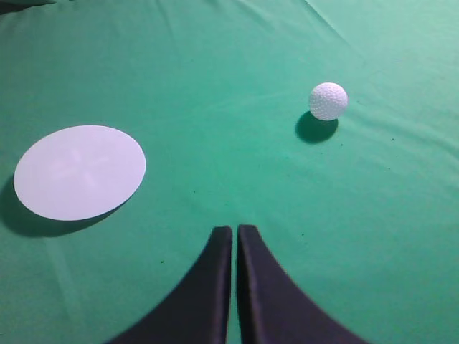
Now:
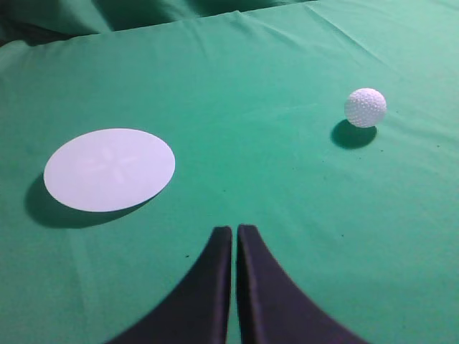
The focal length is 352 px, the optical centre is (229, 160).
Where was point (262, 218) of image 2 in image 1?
[231, 220]
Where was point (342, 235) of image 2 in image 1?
[303, 234]
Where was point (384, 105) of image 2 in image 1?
[345, 101]
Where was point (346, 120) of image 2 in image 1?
[310, 112]
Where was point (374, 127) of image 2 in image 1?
[335, 120]
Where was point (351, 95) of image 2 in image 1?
[315, 90]
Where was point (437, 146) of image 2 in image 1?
[392, 139]
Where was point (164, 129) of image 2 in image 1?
[133, 123]
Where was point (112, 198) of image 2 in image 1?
[85, 204]
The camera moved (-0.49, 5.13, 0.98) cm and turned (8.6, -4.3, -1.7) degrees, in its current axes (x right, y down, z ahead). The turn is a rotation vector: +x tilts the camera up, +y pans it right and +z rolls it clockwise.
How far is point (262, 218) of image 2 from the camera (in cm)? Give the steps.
Match in image 1: (231, 220)
Lens distortion: small
With the camera's turn undone = (231, 220) rotated by (-8.6, 4.3, 1.7) degrees = (255, 277)
Shift in y = 277 - 218 = 59 px
Pixels from centre = 277 - 160 = 117 px
Depth = (focal length * move down - pixels from centre * move ahead) / shift = (352 * 5.13 - 117 * 0.98) / 59 = (1805.76 - 114.66) / 59 = 1691.1 / 59 = 28.7 cm
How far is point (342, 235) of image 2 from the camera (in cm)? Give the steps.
Match in image 1: (303, 234)
Lens distortion: small
With the camera's turn undone = (303, 234) rotated by (-8.6, 4.3, 1.7) degrees = (332, 296)
Shift in y = 296 - 235 = 61 px
Pixels from centre = 296 - 160 = 136 px
Depth = (focal length * move down - pixels from centre * move ahead) / shift = (352 * 5.13 - 136 * 0.98) / 61 = (1805.76 - 133.28) / 61 = 1672.48 / 61 = 27.4 cm
